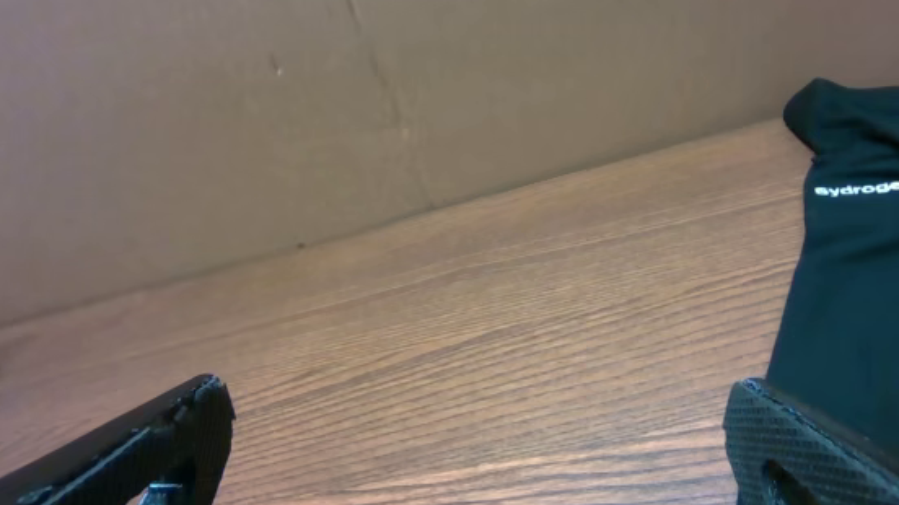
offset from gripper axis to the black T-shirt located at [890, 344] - right by 8.9 inches and down by 4.6 inches
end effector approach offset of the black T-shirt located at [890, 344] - 6.4 inches
